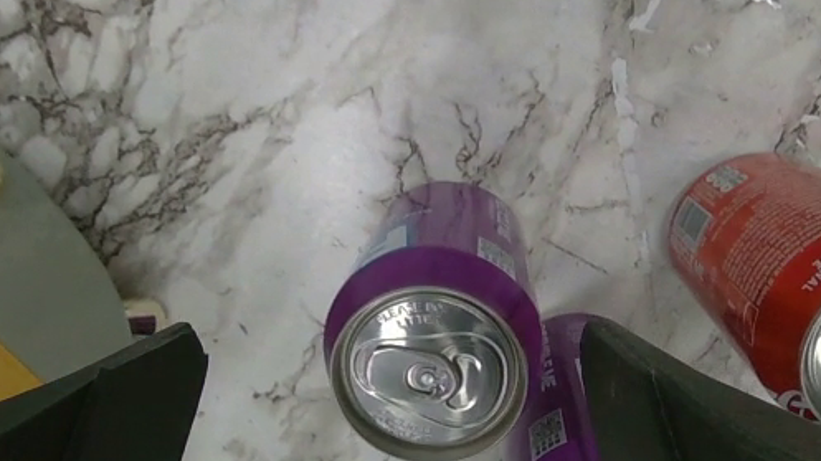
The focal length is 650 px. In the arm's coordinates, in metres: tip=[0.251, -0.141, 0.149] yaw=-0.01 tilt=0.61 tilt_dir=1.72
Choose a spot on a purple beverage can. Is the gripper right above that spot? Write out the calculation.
Purple beverage can: pixel (433, 324)
Spot straight below the gripper: (403, 303)
Error right in the image ≈ 0.008 m
Error up in the image ≈ -0.006 m
Image right, in the arm's axes = (cos(yaw), sin(yaw)) = (cos(-0.01), sin(-0.01)) = (1.000, -0.010)
Image up, in the arm's axes = (-sin(yaw), cos(yaw)) = (0.010, 1.000)
Move = error right × image right + error up × image up = 0.008 × (1.000, -0.010) + (-0.006) × (0.010, 1.000) = (0.008, -0.006) m
Target = tip + move = (0.251, -0.141) + (0.008, -0.006) = (0.259, -0.147) m
Distance to move = √(0.008² + (-0.006)²) = 0.010 m
Lined up (within 0.02 m)? 0.010 < 0.02, so yes
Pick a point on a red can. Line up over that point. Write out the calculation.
Red can: pixel (818, 270)
Spot straight below the gripper: (403, 303)
Error right in the image ≈ 0.107 m
Error up in the image ≈ 0.009 m
Image right, in the arm's axes = (cos(yaw), sin(yaw)) = (cos(-0.01), sin(-0.01)) = (1.000, -0.010)
Image up, in the arm's axes = (-sin(yaw), cos(yaw)) = (0.010, 1.000)
Move = error right × image right + error up × image up = 0.107 × (1.000, -0.010) + 0.009 × (0.010, 1.000) = (0.107, 0.008) m
Target = tip + move = (0.251, -0.141) + (0.107, 0.008) = (0.358, -0.133) m
Distance to move = √(0.107² + 0.008²) = 0.107 m
Lined up already (within 0.02 m)? 0.107 ≥ 0.02, so no
